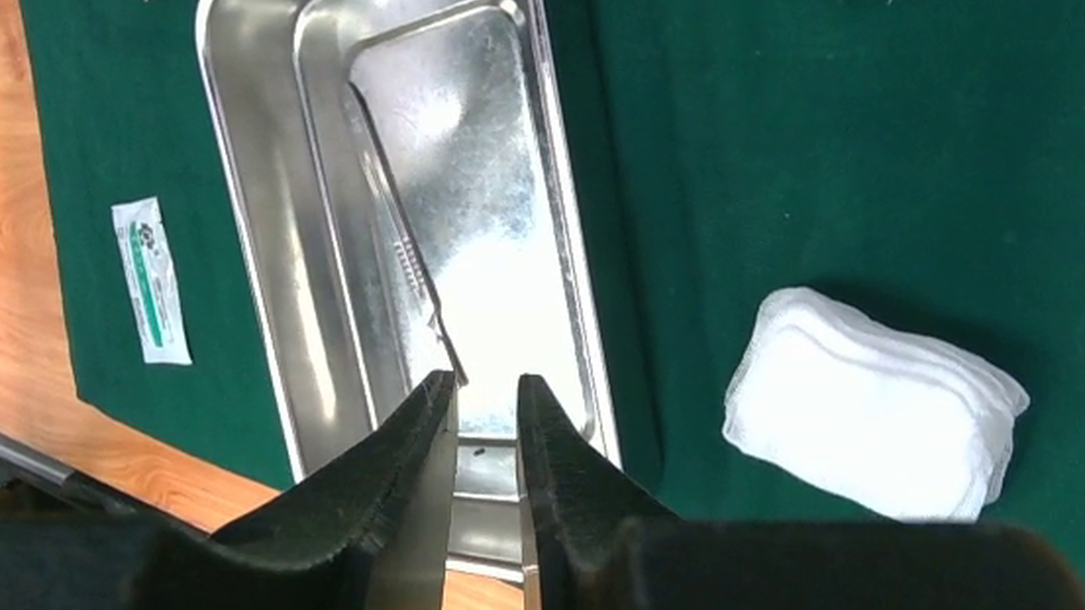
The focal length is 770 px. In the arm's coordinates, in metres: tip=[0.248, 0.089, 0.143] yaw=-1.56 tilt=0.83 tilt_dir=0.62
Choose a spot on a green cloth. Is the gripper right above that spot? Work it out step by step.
Green cloth: at (930, 157)
Spot straight below the gripper: (702, 285)
Gap right in the image ≈ 0.063 m
Gap up in the image ≈ 0.043 m
Image right, in the arm's axes = (cos(yaw), sin(yaw)) = (cos(-1.56), sin(-1.56)) = (0.011, -1.000)
Image up, in the arm's axes = (-sin(yaw), cos(yaw)) = (1.000, 0.011)
Move = gap right × image right + gap up × image up = 0.063 × (0.011, -1.000) + 0.043 × (1.000, 0.011) = (0.044, -0.063) m
Goal = tip + move = (0.248, 0.089) + (0.044, -0.063) = (0.292, 0.026) m
Distance to move = √(0.044² + (-0.063)²) = 0.077 m
Lined up (within 0.02 m)? 0.077 ≥ 0.02, so no
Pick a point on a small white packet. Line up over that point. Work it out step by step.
Small white packet: at (138, 220)
Spot straight below the gripper: (702, 285)
Gap right in the image ≈ -0.325 m
Gap up in the image ≈ 0.000 m
Image right, in the arm's axes = (cos(yaw), sin(yaw)) = (cos(-1.56), sin(-1.56)) = (0.011, -1.000)
Image up, in the arm's axes = (-sin(yaw), cos(yaw)) = (1.000, 0.011)
Move = gap right × image right + gap up × image up = -0.325 × (0.011, -1.000) + 0.000 × (1.000, 0.011) = (-0.004, 0.325) m
Goal = tip + move = (0.248, 0.089) + (-0.004, 0.325) = (0.244, 0.414) m
Distance to move = √((-0.004)² + 0.325²) = 0.325 m
Lined up to begin with (within 0.02 m)? 0.325 ≥ 0.02, so no
